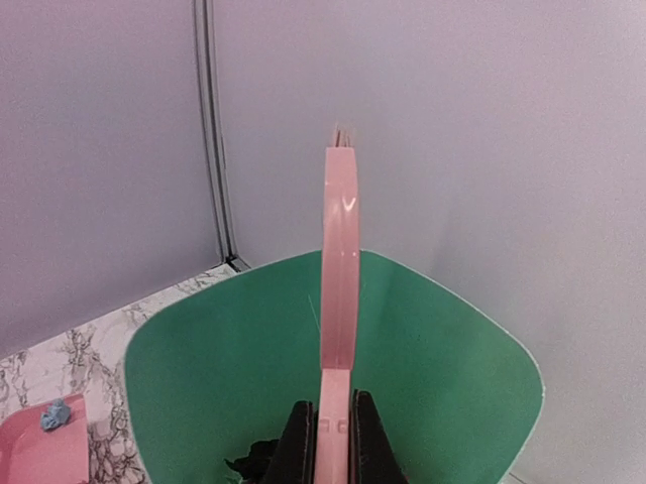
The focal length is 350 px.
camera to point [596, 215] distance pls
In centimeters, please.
approximately 19.9 centimeters
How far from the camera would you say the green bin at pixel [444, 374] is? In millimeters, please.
approximately 242 millimeters
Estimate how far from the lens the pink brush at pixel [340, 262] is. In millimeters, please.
approximately 88 millimeters
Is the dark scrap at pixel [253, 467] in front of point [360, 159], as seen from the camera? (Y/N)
Y
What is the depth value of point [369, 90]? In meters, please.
approximately 0.336 meters
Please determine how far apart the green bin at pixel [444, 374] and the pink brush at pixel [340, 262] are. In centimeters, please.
approximately 20.6 centimeters
